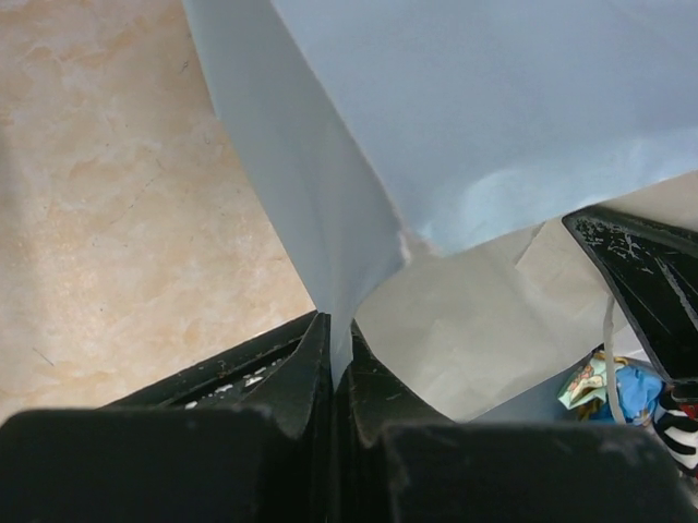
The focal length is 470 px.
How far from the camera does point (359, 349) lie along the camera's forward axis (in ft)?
0.356

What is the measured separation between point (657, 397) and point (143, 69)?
89.3 centimetres

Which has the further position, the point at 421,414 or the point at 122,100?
the point at 122,100

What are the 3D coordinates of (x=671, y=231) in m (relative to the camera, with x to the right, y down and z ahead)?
(0.117, -0.011, 0.174)

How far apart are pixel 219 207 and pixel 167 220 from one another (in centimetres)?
4.2

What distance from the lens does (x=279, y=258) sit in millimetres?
416

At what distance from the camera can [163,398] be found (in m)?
0.389

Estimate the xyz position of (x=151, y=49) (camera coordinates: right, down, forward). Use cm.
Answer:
(-13.2, -14.1, 30.7)

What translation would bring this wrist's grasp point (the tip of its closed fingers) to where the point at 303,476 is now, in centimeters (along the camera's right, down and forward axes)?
(0.0, 0.4, -9.8)

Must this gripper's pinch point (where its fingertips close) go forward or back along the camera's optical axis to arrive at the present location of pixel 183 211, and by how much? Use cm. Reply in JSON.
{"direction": "forward", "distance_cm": 20.4}

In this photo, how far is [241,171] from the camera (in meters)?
0.370

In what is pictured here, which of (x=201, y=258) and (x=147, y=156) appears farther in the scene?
(x=201, y=258)

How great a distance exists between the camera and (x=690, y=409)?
0.185 metres

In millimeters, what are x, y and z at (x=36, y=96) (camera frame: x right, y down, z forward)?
(-190, -101, 278)

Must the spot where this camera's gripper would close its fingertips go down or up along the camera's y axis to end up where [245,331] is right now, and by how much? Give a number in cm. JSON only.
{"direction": "down", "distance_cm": 4.3}

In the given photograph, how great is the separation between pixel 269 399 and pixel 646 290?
176 mm

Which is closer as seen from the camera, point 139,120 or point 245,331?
point 139,120

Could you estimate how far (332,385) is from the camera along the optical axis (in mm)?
93

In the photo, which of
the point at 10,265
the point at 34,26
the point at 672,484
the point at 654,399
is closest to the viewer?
the point at 672,484

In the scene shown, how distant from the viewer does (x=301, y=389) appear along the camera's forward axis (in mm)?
84

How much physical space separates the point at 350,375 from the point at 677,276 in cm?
15.2

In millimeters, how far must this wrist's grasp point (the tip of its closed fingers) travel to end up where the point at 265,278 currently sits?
273

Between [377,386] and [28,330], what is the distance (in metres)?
0.320

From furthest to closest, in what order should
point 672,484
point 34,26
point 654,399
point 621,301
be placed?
1. point 654,399
2. point 34,26
3. point 621,301
4. point 672,484

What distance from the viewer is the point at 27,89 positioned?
27.5 cm

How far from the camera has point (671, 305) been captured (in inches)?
7.40

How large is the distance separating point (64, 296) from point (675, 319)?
1.159 ft
